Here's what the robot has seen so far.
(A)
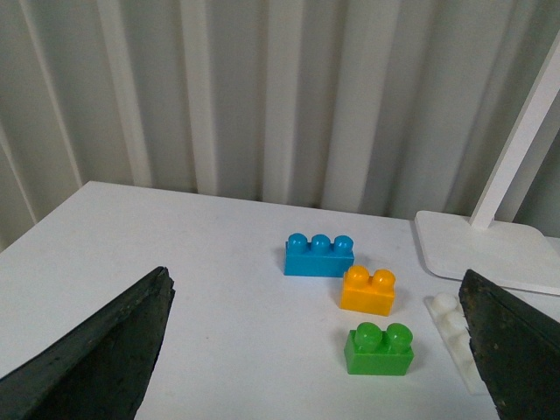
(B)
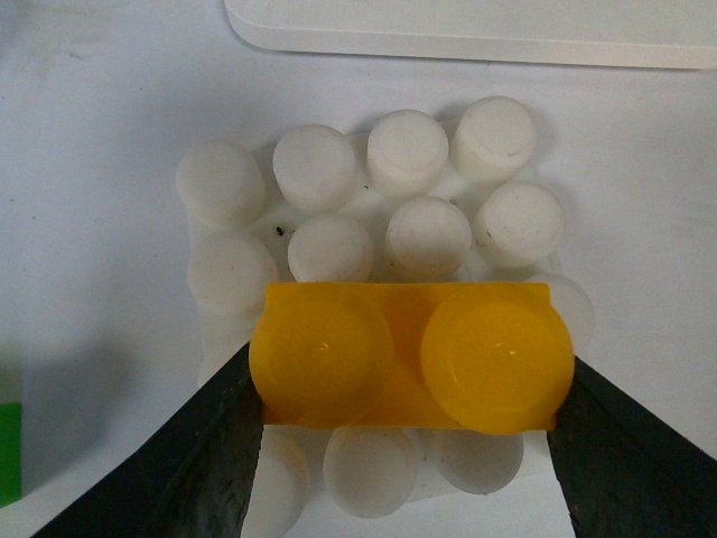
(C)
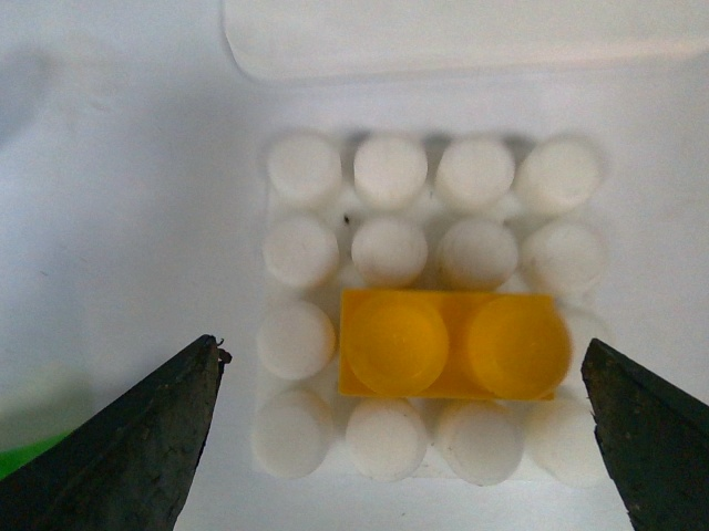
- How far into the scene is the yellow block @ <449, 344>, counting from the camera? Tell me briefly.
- It's 12 centimeters away.
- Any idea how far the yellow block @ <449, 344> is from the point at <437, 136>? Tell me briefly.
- approx 11 centimeters
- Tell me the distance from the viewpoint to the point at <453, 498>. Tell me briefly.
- I'd say 16 centimeters.
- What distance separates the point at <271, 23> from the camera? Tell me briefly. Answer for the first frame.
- I'd estimate 56 centimeters.
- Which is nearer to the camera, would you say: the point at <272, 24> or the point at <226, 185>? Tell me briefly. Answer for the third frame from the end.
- I'd say the point at <272, 24>.
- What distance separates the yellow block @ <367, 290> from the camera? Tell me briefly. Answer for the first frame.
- I'd say 44 centimeters.
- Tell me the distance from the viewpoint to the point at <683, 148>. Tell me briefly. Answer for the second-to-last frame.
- The camera is 19 centimeters from the point at <683, 148>.
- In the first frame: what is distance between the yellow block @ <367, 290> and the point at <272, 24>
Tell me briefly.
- The distance is about 44 centimeters.
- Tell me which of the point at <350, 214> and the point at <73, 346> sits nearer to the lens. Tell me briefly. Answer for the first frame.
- The point at <73, 346>, it seems.
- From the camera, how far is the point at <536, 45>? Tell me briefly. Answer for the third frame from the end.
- Depth: 54 centimeters.
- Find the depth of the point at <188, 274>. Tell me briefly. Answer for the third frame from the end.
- I'd estimate 50 centimeters.
